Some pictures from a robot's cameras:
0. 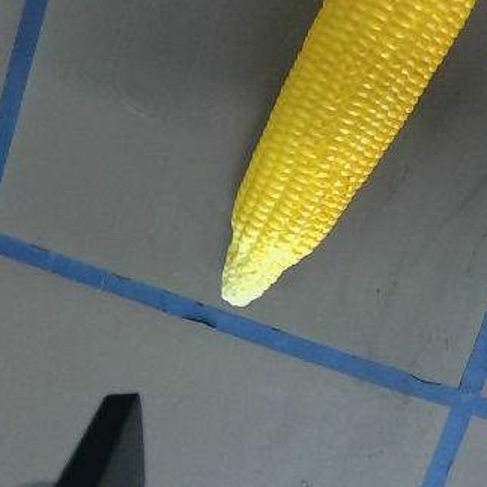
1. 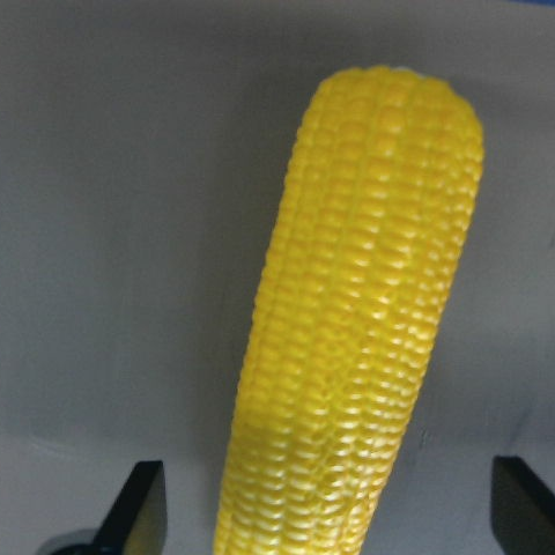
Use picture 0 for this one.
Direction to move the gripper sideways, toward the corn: right.
